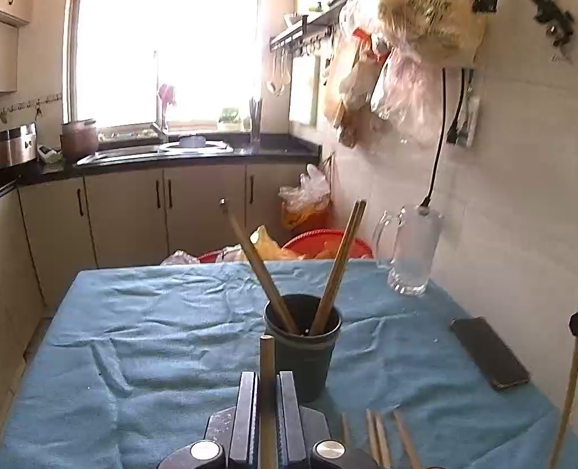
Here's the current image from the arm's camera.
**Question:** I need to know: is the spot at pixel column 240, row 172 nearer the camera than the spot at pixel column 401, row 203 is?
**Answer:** No

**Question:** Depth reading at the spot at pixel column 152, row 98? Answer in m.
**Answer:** Roughly 1.87 m

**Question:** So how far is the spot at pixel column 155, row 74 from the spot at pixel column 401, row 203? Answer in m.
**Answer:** Roughly 1.65 m

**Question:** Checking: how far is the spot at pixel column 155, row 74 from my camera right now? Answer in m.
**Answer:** Roughly 1.82 m

